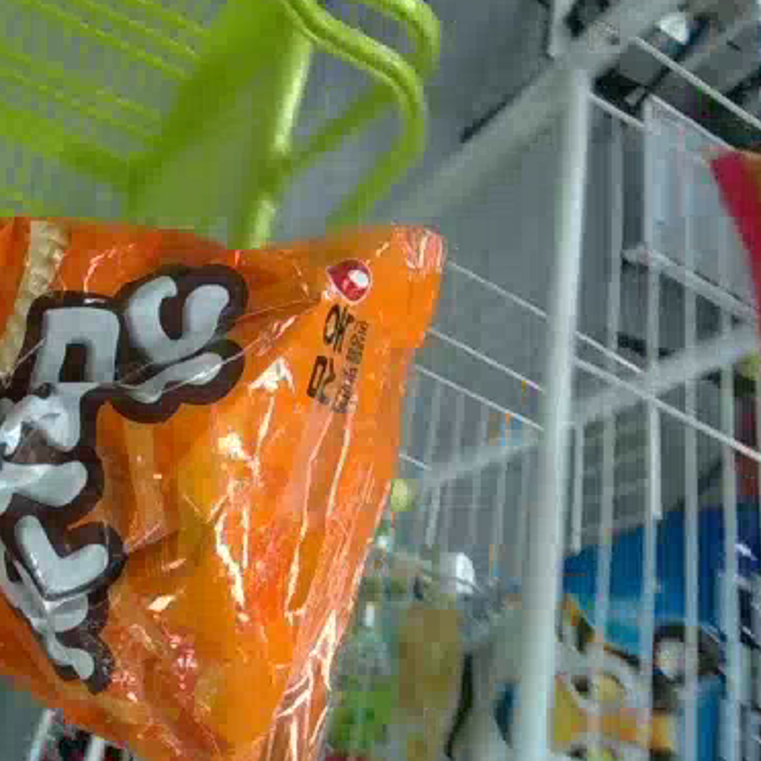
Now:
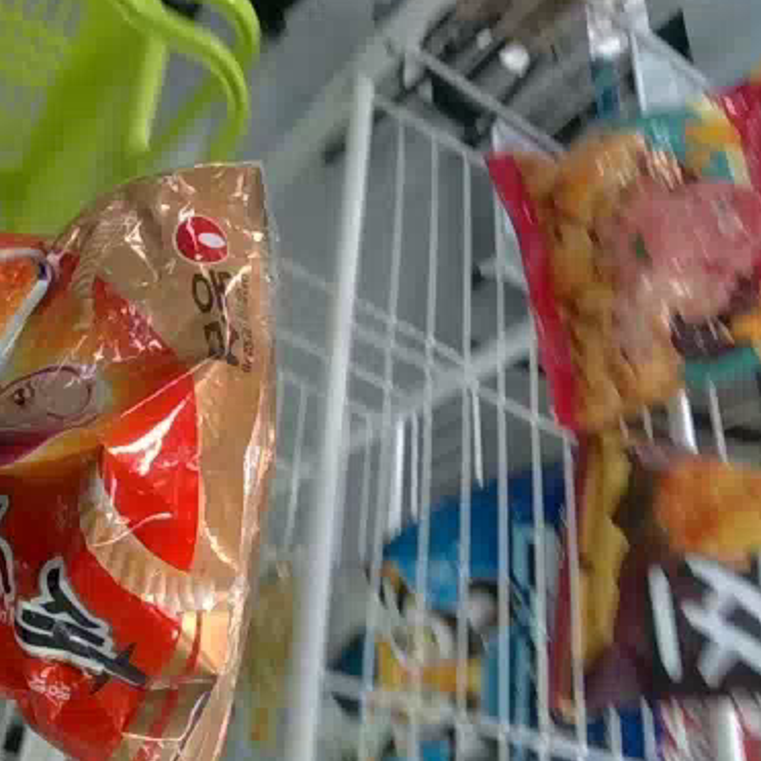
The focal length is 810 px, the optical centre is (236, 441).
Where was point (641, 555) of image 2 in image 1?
out of view
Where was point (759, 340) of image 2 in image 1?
out of view
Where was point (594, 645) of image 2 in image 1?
out of view
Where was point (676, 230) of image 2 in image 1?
out of view
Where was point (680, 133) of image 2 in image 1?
out of view
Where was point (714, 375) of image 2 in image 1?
out of view
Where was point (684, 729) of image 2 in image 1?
out of view
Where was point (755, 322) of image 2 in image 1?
out of view
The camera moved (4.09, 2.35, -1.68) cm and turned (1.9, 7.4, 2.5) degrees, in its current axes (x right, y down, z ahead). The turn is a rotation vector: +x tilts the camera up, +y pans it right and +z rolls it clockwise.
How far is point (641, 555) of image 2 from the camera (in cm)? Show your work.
Match in image 1: out of view, so can't triangulate
Depth by eye ≈ 36.0 cm
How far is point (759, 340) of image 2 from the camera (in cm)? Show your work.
Match in image 1: out of view, so can't triangulate
Depth by eye ≈ 37.6 cm
